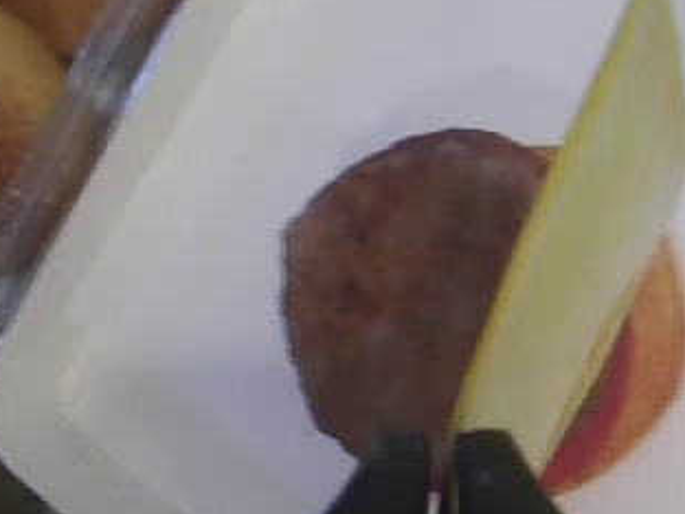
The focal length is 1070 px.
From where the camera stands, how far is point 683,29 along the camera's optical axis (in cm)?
28.5

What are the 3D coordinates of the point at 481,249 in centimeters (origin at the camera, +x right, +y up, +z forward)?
(3.4, 0.2, 26.0)

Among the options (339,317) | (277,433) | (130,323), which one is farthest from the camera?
(130,323)

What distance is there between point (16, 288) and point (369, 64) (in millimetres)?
127

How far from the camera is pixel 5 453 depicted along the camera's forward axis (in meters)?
0.339

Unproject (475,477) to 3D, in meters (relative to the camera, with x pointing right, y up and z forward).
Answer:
(0.013, -0.021, 0.102)

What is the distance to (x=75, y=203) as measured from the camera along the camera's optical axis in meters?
0.338

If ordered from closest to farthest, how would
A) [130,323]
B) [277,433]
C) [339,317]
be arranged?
[339,317] < [277,433] < [130,323]

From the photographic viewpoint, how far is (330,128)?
1.078 ft

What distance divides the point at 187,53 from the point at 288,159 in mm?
45

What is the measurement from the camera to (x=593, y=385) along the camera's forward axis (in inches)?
9.78

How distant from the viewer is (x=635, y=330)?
25.6 centimetres

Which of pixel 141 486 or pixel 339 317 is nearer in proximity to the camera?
pixel 339 317

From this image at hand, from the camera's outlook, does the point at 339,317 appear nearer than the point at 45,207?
Yes

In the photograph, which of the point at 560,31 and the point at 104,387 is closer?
the point at 560,31

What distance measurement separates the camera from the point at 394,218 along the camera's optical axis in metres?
0.275

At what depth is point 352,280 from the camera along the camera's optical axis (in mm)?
278

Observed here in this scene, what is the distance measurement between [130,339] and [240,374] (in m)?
0.042

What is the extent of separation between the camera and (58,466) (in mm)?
343

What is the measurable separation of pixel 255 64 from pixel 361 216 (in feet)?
0.284

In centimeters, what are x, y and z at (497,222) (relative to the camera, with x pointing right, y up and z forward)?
(3.8, 0.8, 25.9)

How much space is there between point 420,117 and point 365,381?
86 millimetres
